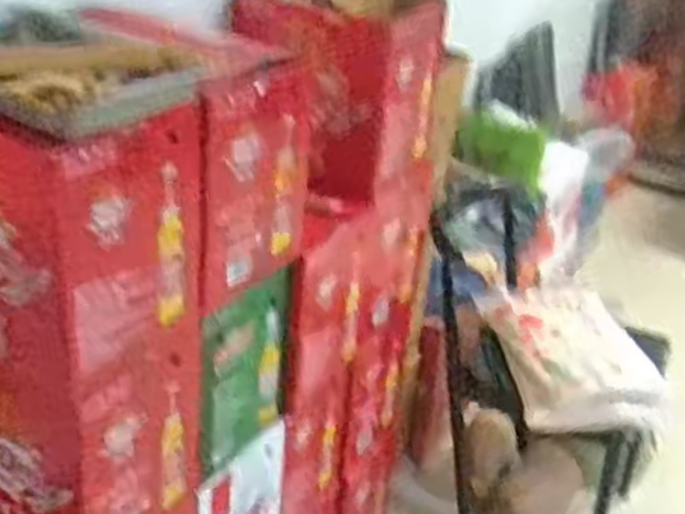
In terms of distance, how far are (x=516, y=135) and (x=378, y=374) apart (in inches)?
31.70

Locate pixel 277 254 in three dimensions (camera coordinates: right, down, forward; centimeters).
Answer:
(-8.3, -0.3, 120.8)

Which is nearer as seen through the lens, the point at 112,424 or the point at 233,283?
the point at 112,424

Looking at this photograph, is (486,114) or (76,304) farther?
(486,114)

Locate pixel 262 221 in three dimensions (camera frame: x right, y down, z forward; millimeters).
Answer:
(-98, -43, 1154)

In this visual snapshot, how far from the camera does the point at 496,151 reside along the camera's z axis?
7.280ft

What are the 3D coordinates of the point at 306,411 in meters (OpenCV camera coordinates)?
(-0.056, 0.237, 1.446)

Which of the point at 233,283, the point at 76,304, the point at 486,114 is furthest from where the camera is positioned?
the point at 486,114

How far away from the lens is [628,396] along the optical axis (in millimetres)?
1620

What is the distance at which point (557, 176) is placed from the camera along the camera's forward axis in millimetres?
2275

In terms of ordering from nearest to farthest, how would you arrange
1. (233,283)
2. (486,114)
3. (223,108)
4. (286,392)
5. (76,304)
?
(76,304) < (223,108) < (233,283) < (286,392) < (486,114)

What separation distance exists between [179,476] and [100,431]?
195 mm

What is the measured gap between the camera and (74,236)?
0.879 m

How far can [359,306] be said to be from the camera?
1.486m

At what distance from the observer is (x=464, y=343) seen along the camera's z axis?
6.085 ft

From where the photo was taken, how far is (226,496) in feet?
4.265

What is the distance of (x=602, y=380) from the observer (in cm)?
164.1

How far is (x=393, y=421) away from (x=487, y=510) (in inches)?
12.63

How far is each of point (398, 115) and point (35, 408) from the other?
0.702m

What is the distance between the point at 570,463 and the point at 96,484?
1.130m

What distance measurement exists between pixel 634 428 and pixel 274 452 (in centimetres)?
64.2

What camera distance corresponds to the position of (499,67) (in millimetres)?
2479

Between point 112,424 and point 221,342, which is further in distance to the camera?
point 221,342
